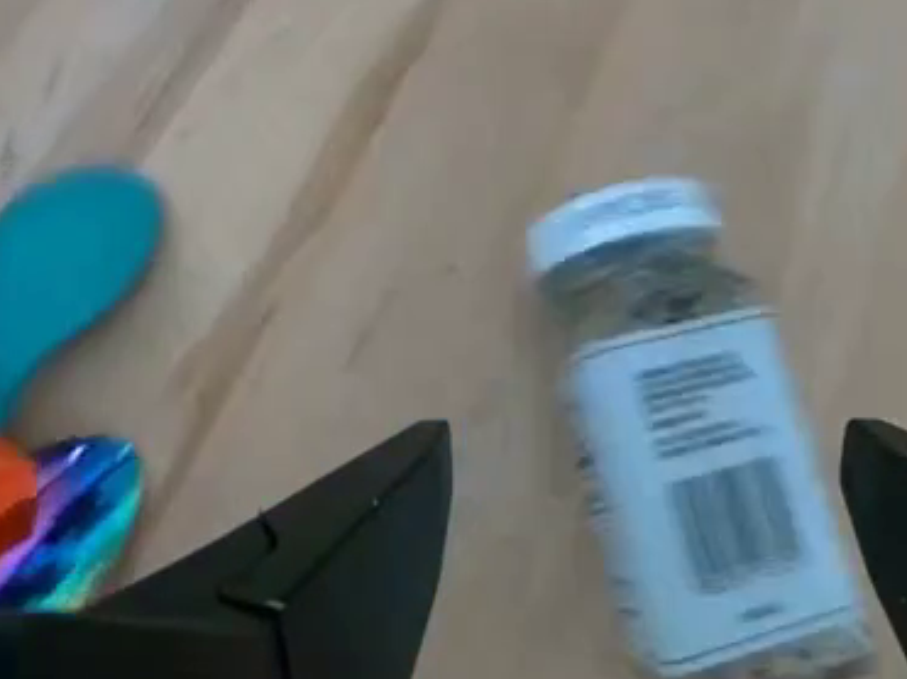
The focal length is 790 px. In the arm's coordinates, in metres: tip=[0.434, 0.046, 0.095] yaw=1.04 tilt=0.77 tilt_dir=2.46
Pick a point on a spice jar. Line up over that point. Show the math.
Spice jar: at (741, 614)
Going straight down, the gripper lands at: (585, 505)
Offset right in the picture ≈ 0.028 m
Offset up in the picture ≈ -0.020 m
Picture right, in the arm's axes = (cos(yaw), sin(yaw)) = (cos(1.04), sin(1.04)) = (0.506, 0.862)
Picture up, in the arm's axes = (-sin(yaw), cos(yaw)) = (-0.862, 0.506)
Move = offset right · picture right + offset up · picture up = 0.028 · (0.506, 0.862) + (-0.020) · (-0.862, 0.506) = (0.031, 0.014) m
Target = tip + move = (0.434, 0.046) + (0.031, 0.014) = (0.465, 0.060) m
Length of the move = √(0.031² + 0.014²) = 0.034 m
Lined up to begin with (within 0.02 m)? 0.034 ≥ 0.02, so no
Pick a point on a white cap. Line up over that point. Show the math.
White cap: at (644, 208)
Going straight down, the gripper lands at: (585, 505)
Offset right in the picture ≈ 0.011 m
Offset up in the picture ≈ 0.061 m
Picture right, in the arm's axes = (cos(yaw), sin(yaw)) = (cos(1.04), sin(1.04)) = (0.506, 0.862)
Picture up, in the arm's axes = (-sin(yaw), cos(yaw)) = (-0.862, 0.506)
Move = offset right · picture right + offset up · picture up = 0.011 · (0.506, 0.862) + 0.061 · (-0.862, 0.506) = (-0.047, 0.040) m
Target = tip + move = (0.434, 0.046) + (-0.047, 0.040) = (0.387, 0.086) m
Length of the move = √((-0.047)² + 0.040²) = 0.062 m
Lined up to begin with (within 0.02 m)? 0.062 ≥ 0.02, so no
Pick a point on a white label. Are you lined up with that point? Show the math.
White label: at (715, 521)
Going straight down, the gripper lands at: (585, 505)
Offset right in the picture ≈ 0.023 m
Offset up in the picture ≈ -0.004 m
Picture right, in the arm's axes = (cos(yaw), sin(yaw)) = (cos(1.04), sin(1.04)) = (0.506, 0.862)
Picture up, in the arm's axes = (-sin(yaw), cos(yaw)) = (-0.862, 0.506)
Move = offset right · picture right + offset up · picture up = 0.023 · (0.506, 0.862) + (-0.004) · (-0.862, 0.506) = (0.015, 0.018) m
Target = tip + move = (0.434, 0.046) + (0.015, 0.018) = (0.449, 0.064) m
Length of the move = √(0.015² + 0.018²) = 0.023 m
Lined up (within 0.02 m)? 0.023 ≥ 0.02, so no
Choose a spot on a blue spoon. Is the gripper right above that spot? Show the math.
Blue spoon: at (57, 262)
Going straight down, the gripper lands at: (585, 505)
Offset right in the picture ≈ -0.117 m
Offset up in the picture ≈ 0.054 m
Picture right, in the arm's axes = (cos(yaw), sin(yaw)) = (cos(1.04), sin(1.04)) = (0.506, 0.862)
Picture up, in the arm's axes = (-sin(yaw), cos(yaw)) = (-0.862, 0.506)
Move = offset right · picture right + offset up · picture up = -0.117 · (0.506, 0.862) + 0.054 · (-0.862, 0.506) = (-0.106, -0.074) m
Target = tip + move = (0.434, 0.046) + (-0.106, -0.074) = (0.328, -0.028) m
Length of the move = √((-0.106)² + (-0.074)²) = 0.129 m
Lined up (within 0.02 m)? 0.129 ≥ 0.02, so no
